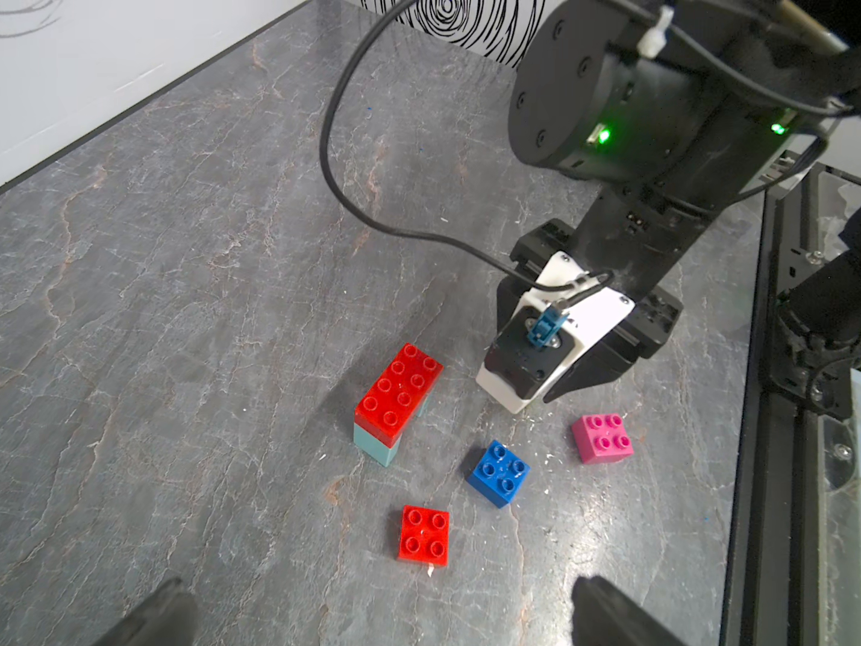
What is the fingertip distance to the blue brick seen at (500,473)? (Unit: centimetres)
about 21.7 centimeters
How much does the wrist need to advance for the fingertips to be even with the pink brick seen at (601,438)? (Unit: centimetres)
about 18.8 centimeters
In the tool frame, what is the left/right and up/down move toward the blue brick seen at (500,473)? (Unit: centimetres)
right by 8.6 centimeters, down by 11.1 centimeters
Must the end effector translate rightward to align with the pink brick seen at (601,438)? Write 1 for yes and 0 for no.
1
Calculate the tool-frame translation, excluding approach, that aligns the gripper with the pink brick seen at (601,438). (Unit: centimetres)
right by 16.6 centimeters, down by 9.8 centimeters
